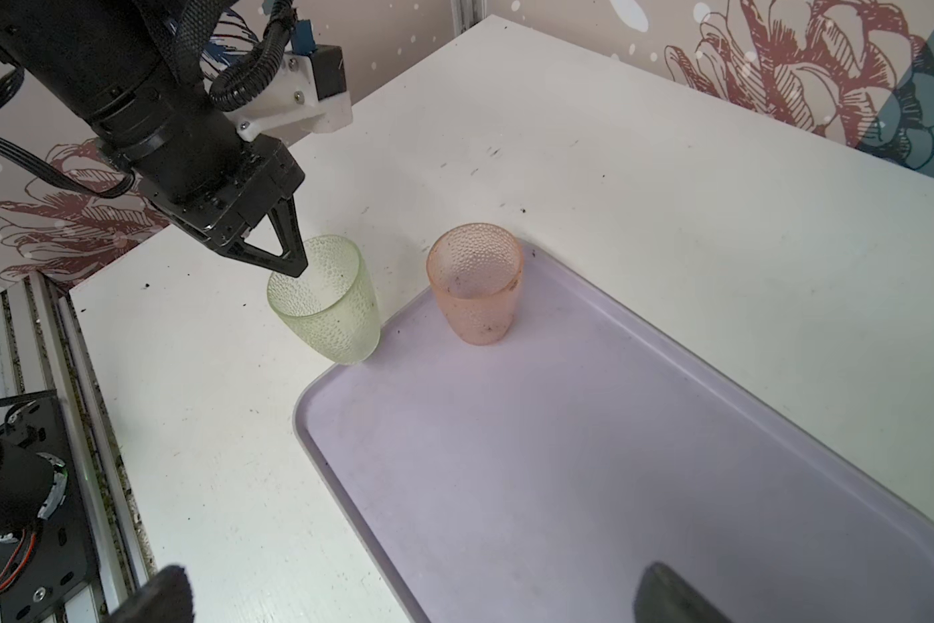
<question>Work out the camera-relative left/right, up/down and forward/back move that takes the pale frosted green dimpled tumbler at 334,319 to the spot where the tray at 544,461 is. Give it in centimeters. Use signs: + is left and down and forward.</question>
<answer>(-15.1, 9.8, 2.3)</answer>
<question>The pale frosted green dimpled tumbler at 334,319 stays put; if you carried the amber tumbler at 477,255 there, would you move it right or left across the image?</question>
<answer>left</answer>
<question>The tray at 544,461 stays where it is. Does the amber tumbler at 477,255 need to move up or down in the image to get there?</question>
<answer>down</answer>
